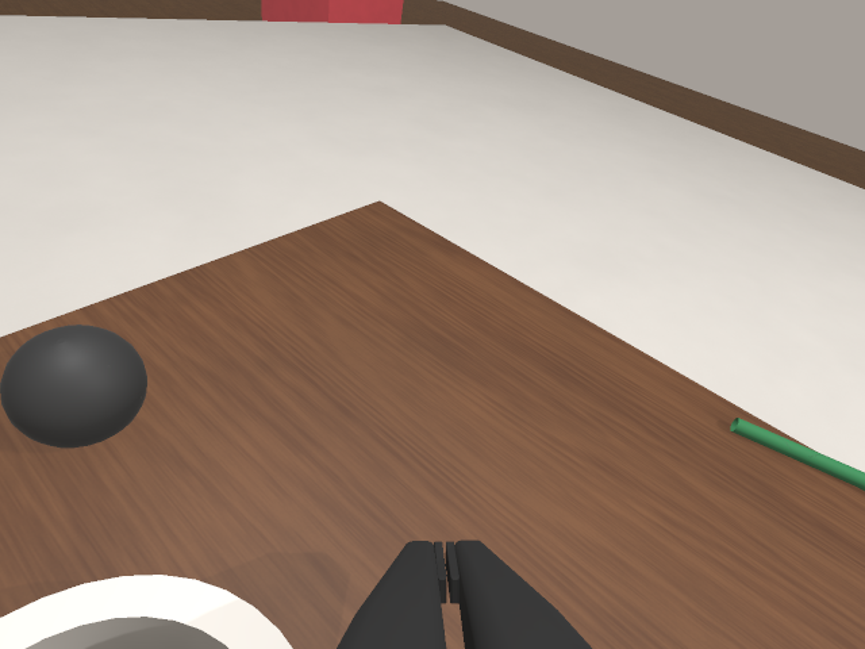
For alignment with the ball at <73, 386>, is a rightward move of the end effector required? no
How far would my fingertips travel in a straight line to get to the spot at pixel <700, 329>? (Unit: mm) It measures 228 mm.
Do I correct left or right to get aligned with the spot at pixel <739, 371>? Looks like right.
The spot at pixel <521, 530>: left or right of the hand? I'm going with right.
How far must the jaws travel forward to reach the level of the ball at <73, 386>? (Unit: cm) Around 2.8 cm to go.
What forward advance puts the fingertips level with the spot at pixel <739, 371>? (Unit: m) Something like 0.132 m.
